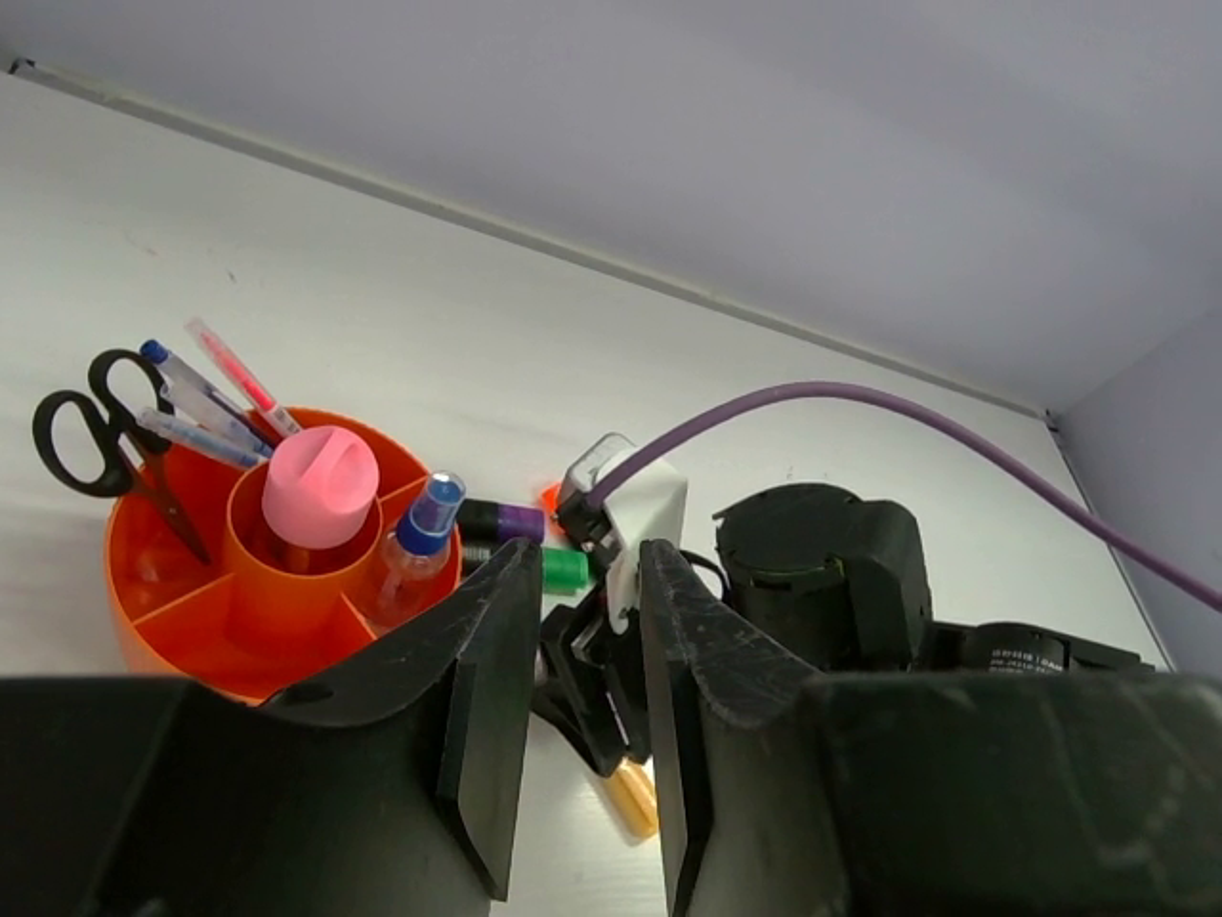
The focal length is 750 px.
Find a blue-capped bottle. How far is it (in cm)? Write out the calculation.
Position in the image: (413, 554)
Edge pixels: (385, 539), (445, 562)
Size in pixels = sqrt((445 - 385)**2 + (562 - 539)**2) = 64 px
True size ~ 3.0 cm
Depth = focal length * true size / size in pixels = 750 * 3.0 / 64 = 35.2 cm
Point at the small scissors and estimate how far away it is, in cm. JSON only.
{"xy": [121, 478], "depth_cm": 31.1}
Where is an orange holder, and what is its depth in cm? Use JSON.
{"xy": [243, 625], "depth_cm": 33.0}
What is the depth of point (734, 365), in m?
0.72
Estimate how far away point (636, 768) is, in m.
0.42
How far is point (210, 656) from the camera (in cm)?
33.9
